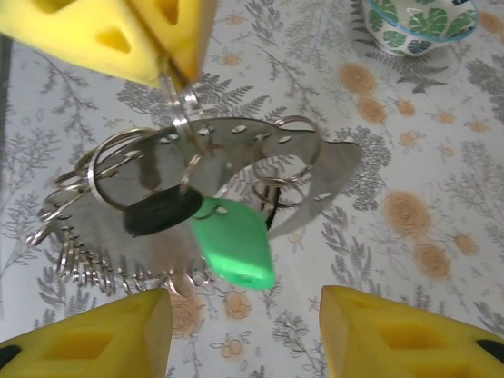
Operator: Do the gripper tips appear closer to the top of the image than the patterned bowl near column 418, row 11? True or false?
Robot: False.
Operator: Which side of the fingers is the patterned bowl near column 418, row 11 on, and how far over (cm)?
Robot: Roughly 20.3 centimeters right for the patterned bowl near column 418, row 11.
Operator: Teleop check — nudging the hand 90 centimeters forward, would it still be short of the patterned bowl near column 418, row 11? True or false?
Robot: False
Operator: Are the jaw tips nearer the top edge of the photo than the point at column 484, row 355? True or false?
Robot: True.
